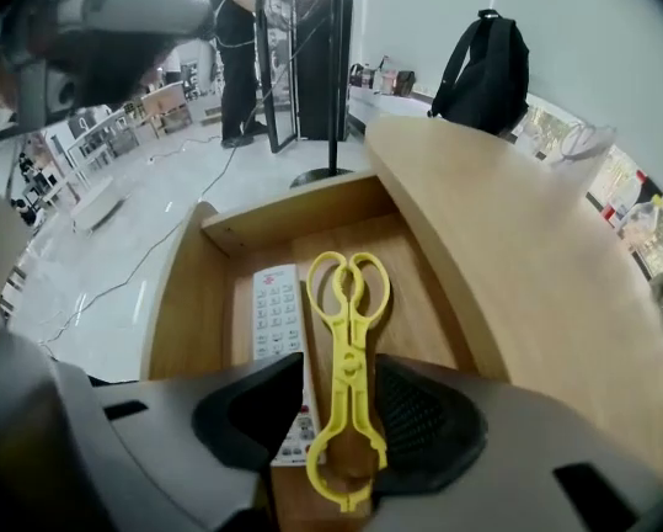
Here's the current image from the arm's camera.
- Can you see whether the surface at x=177, y=192 or the drawer at x=182, y=314 is farther from the camera?
- the surface at x=177, y=192
- Along the viewing direction, how far away is the white remote at x=277, y=314?
- approximately 171 millimeters
- Can you tell how far the surface at x=289, y=165 is from the camera?
- approximately 1105 millimeters
- Looking at this photo, would you say the surface at x=317, y=334 is nearer to the camera than the surface at x=378, y=118?
- yes
- Say which is nearer to the lens: the surface at x=394, y=127 or the surface at x=277, y=163.
- the surface at x=394, y=127
- Any idea how far the white remote at x=277, y=314 is from the surface at x=289, y=165?
- approximately 1187 millimeters
